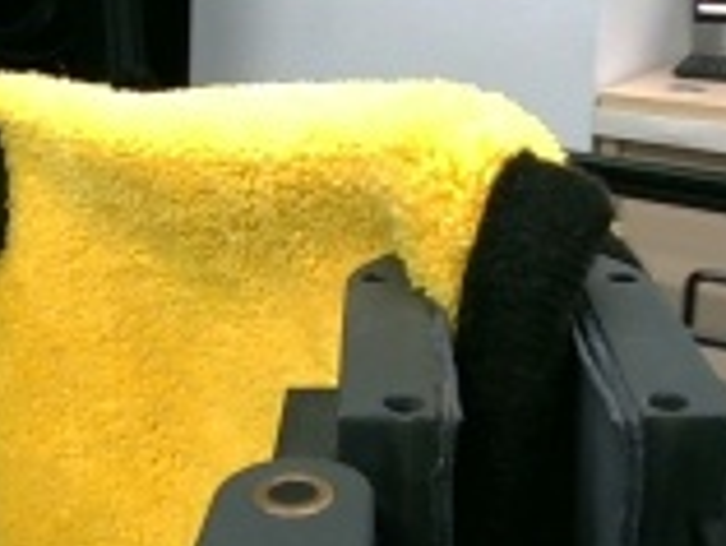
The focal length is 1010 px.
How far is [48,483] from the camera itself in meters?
0.190

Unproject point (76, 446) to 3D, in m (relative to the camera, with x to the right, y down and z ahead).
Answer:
(-0.052, 0.032, 0.185)

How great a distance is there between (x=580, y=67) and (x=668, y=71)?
237mm

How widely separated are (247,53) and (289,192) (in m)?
1.738

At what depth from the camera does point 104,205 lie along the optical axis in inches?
6.64

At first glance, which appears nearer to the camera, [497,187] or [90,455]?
[497,187]

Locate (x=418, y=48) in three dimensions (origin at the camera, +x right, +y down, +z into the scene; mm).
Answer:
(91, -360, 1608)

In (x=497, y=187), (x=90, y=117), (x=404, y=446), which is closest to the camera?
(x=404, y=446)

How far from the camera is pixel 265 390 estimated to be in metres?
0.162

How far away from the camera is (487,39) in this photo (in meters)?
1.537

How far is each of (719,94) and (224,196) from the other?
144.9 cm

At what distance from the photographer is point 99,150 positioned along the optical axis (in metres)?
0.165

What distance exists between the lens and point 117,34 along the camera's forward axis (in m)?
1.587

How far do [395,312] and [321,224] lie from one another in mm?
37

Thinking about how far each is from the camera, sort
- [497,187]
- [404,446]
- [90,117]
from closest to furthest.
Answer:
[404,446]
[497,187]
[90,117]

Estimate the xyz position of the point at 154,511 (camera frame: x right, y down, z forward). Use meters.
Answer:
(-0.037, 0.042, 0.181)

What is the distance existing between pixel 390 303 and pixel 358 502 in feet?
0.107

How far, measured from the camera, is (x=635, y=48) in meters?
1.564

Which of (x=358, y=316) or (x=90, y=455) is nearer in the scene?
(x=358, y=316)

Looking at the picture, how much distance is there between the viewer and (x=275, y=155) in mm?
133

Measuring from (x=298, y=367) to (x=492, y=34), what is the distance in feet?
4.721

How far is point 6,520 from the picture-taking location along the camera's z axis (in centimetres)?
19.8
